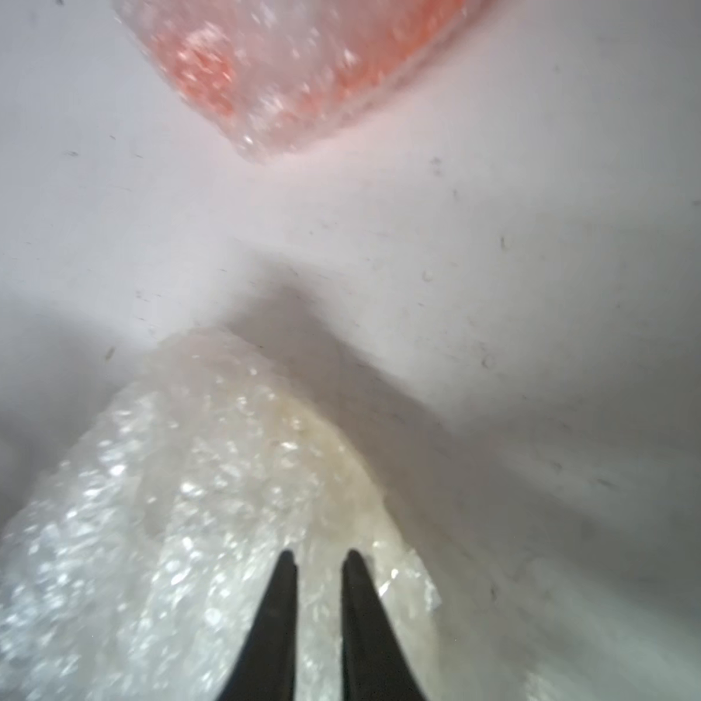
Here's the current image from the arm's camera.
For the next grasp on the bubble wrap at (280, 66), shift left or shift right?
Left.
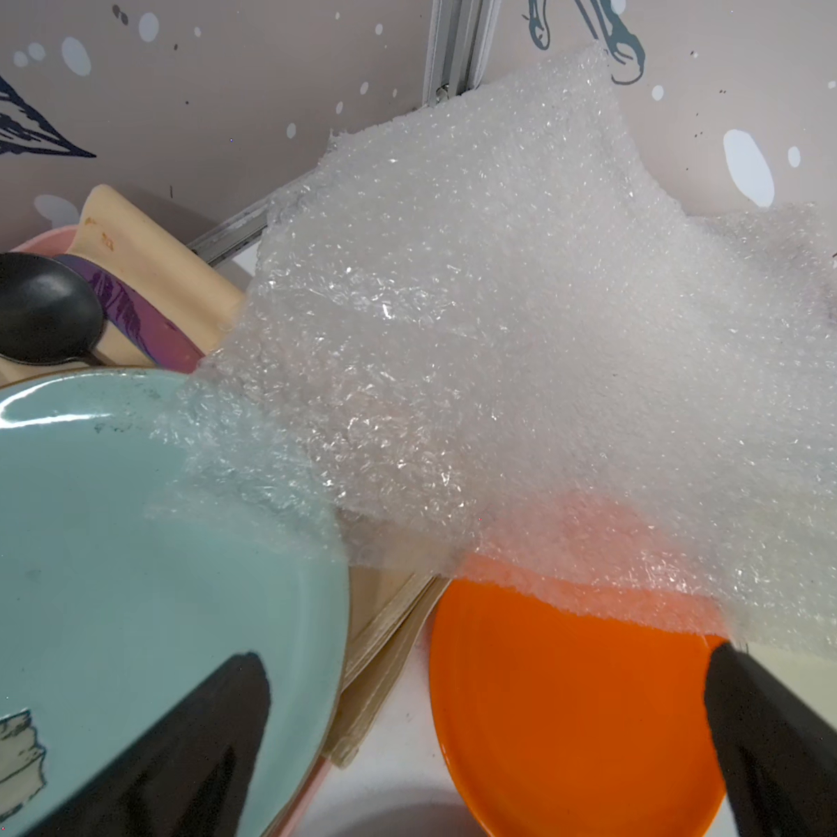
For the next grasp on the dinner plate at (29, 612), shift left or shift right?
Left.
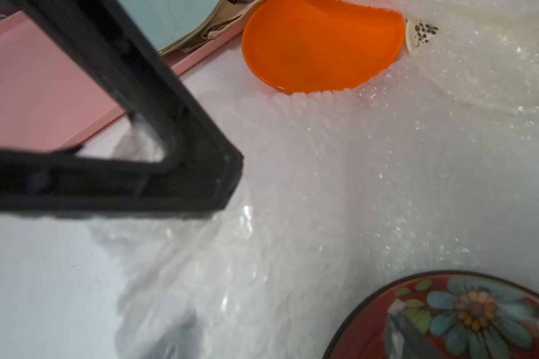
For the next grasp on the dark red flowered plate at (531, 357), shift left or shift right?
Right.
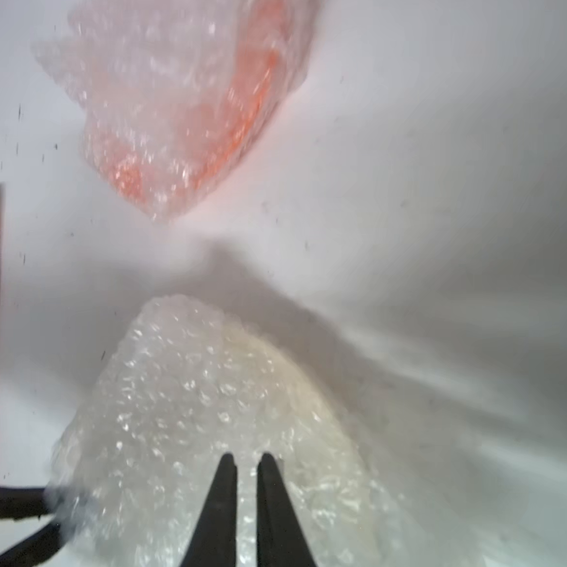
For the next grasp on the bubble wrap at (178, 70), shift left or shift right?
Left.
